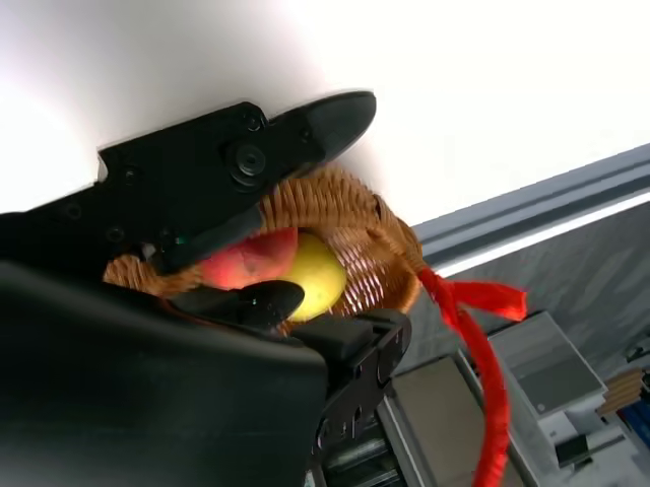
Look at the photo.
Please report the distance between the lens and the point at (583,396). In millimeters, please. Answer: approximately 2492 millimeters
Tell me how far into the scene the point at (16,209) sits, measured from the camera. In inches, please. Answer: approximately 9.4 inches
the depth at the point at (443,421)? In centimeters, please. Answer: approximately 286.4 centimeters
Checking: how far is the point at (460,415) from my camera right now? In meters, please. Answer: approximately 2.850 meters
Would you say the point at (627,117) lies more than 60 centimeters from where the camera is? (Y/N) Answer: N
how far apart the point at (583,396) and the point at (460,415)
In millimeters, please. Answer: approximately 796 millimeters
